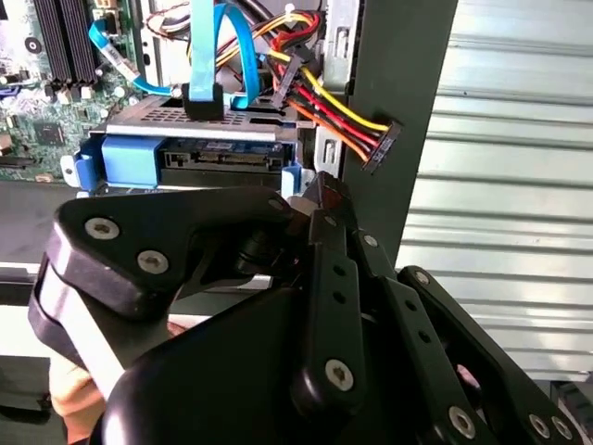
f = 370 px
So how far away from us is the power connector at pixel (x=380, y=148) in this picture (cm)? 15.2 centimetres, roughly.
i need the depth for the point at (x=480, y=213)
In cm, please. Roughly 38.4 centimetres.
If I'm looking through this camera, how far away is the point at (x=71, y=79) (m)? I'd estimate 0.293 metres.
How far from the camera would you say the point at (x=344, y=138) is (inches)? Close to 6.3 inches.
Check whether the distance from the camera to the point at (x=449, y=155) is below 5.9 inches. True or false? false
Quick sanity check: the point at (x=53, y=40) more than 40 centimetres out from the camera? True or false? false
